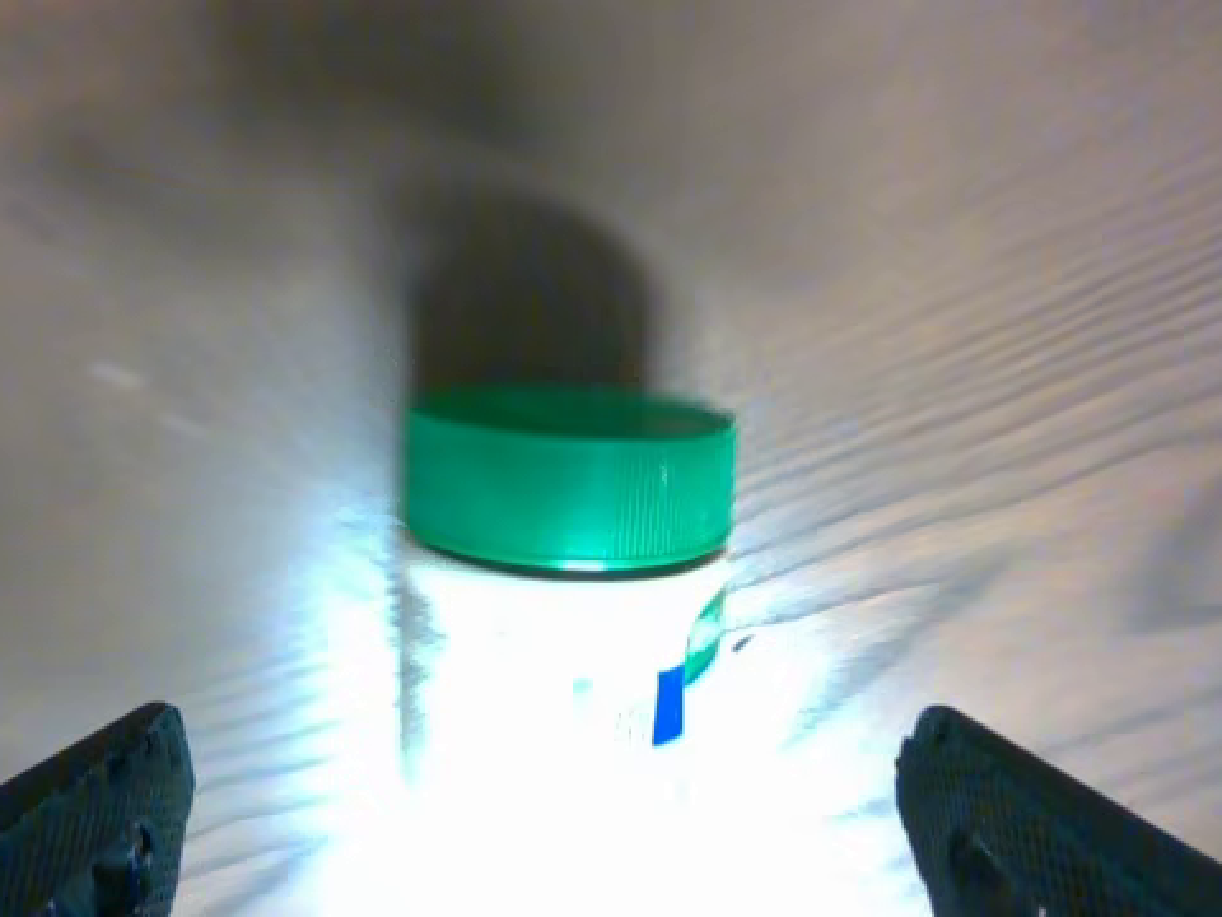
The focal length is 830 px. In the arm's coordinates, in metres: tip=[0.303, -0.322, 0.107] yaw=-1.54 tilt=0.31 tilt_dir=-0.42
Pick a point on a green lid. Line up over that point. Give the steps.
Green lid: pixel (568, 480)
Spot straight below the gripper: (494, 611)
Error right in the picture ≈ 0.012 m
Error up in the picture ≈ 0.024 m
Picture right, in the arm's axes = (cos(yaw), sin(yaw)) = (cos(-1.54), sin(-1.54)) = (0.031, -1.000)
Picture up, in the arm's axes = (-sin(yaw), cos(yaw)) = (1.000, 0.031)
Move = error right × picture right + error up × picture up = 0.012 × (0.031, -1.000) + 0.024 × (1.000, 0.031) = (0.024, -0.011) m
Goal = tip + move = (0.303, -0.322) + (0.024, -0.011) = (0.327, -0.333) m
Distance to move = √(0.024² + (-0.011)²) = 0.026 m
Lined up before the move (within 0.02 m)? 0.026 ≥ 0.02, so no
